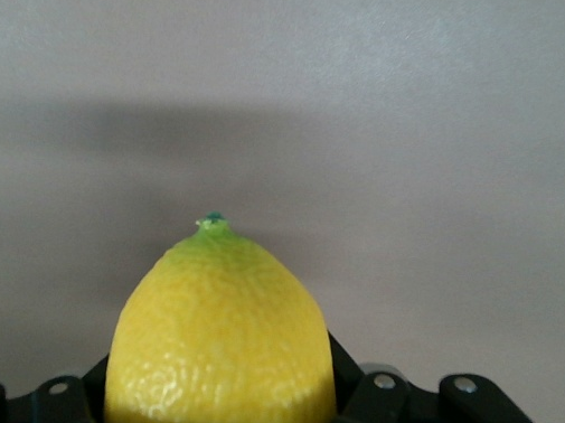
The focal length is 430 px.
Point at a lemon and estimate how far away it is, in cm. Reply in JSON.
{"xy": [220, 357], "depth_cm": 9.1}
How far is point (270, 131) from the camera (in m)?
0.264
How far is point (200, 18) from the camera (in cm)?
25.3
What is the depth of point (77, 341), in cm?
30.2
